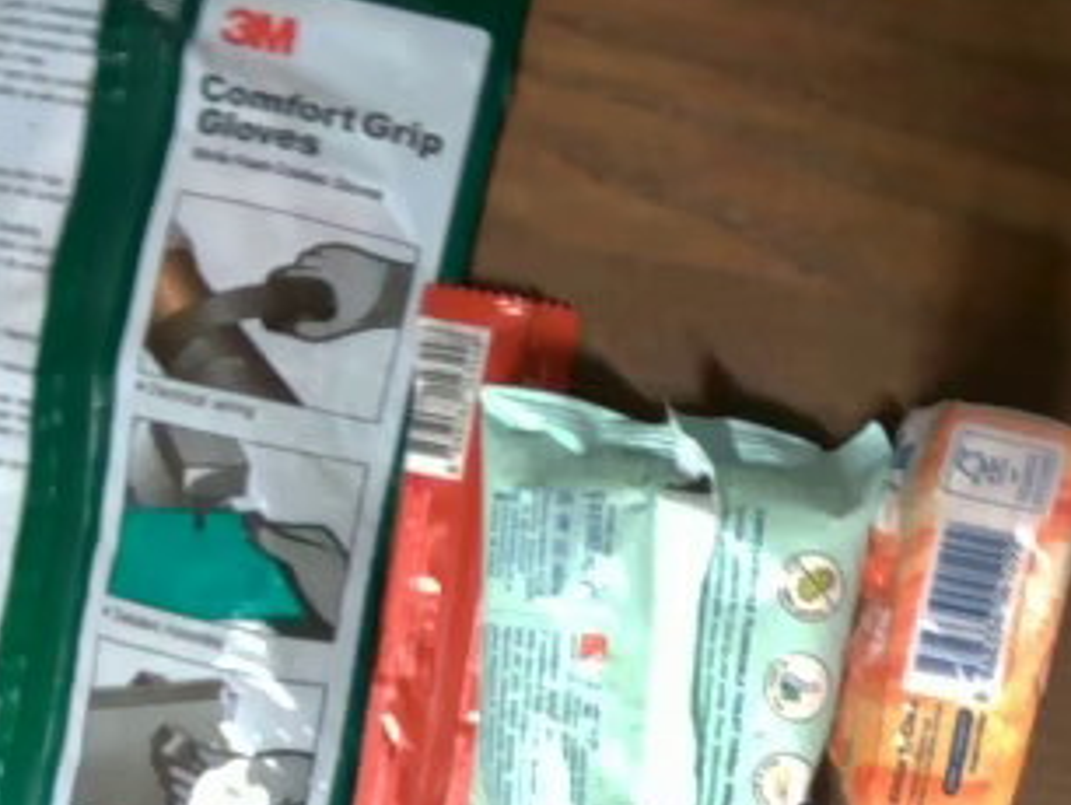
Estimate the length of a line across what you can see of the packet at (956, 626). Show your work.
Physical span ≈ 3.4 cm
Edge pixels: (862, 603), (1048, 650)
Span in pixels = √((1048 - 862)² + (650 - 603)²) = 192 px
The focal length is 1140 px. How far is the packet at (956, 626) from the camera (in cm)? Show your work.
Distance from the camera = focal length · physical span / span in pixels = 1140 · 3.4 / 192 = 20.2 cm
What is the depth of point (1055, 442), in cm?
18.5
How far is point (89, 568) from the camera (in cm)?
23.9
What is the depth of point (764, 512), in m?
0.215
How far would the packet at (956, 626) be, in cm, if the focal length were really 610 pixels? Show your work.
Distance from the camera = focal length · physical span / span in pixels = 610 · 3.4 / 192 = 10.8 cm
